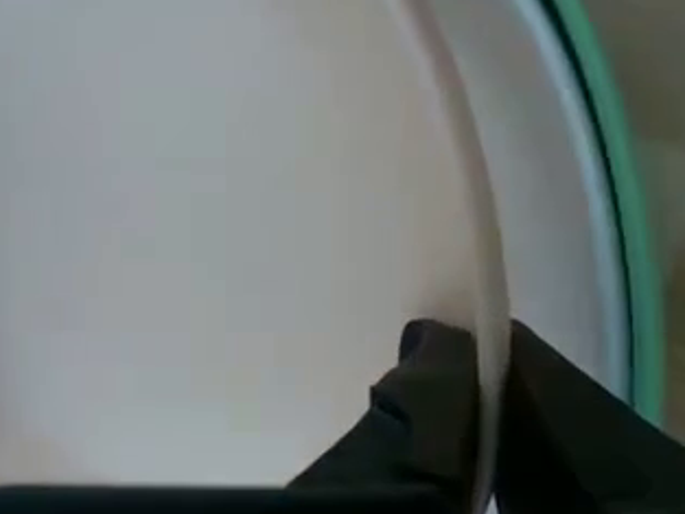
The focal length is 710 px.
(1) Looking at this photo, what's the depth of the tan plate at (95,171)?
Solution: 13.9 centimetres
(2) Looking at this photo, what's the depth of the point at (683,351)?
Solution: 13.1 centimetres
(3) Looking at this photo, what's the depth of the point at (14,412)?
Solution: 17.1 centimetres
